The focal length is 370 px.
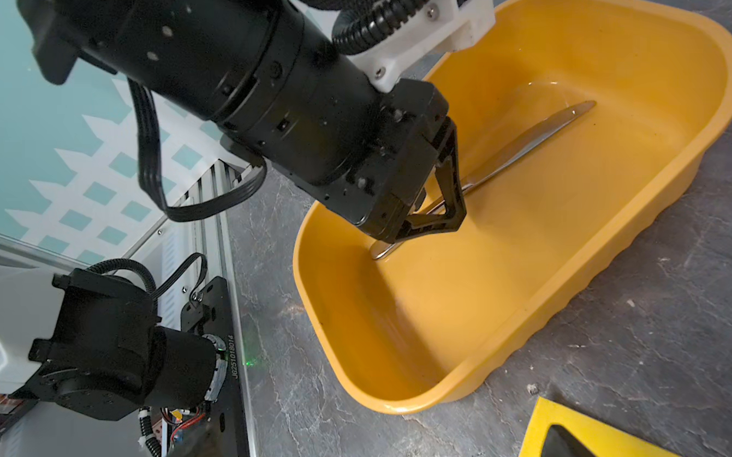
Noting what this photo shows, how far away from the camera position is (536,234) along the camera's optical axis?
0.233 meters

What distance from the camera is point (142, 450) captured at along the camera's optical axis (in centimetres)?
37.7

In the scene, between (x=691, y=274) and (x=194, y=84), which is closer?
(x=194, y=84)

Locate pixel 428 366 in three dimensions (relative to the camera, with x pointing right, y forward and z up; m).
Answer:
(0.042, 0.239, -0.086)

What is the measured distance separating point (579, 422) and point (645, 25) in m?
0.195

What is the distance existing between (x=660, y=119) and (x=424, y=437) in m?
0.232

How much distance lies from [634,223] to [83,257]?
2.361 feet

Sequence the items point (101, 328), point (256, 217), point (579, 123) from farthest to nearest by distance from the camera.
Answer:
point (256, 217), point (101, 328), point (579, 123)

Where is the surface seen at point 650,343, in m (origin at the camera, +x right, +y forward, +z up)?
(0.146, 0.180, -0.055)

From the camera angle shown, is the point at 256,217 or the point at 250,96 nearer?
the point at 250,96

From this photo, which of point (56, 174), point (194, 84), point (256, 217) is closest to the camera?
point (194, 84)

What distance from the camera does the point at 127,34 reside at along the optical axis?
113mm

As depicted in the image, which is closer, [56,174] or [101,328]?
[101,328]

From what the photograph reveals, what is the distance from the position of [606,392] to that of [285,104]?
20.1 centimetres

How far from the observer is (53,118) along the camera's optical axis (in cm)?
46.7

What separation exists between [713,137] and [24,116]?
0.636 m

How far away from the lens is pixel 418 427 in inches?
9.01

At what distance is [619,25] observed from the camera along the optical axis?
0.660 ft

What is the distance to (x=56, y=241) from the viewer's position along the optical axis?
570mm

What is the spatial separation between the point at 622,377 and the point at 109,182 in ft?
2.046

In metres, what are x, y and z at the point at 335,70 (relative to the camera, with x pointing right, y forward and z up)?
(-0.012, 0.155, 0.061)

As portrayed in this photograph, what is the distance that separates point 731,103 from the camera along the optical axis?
0.146m

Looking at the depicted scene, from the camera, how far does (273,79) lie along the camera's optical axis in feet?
0.450
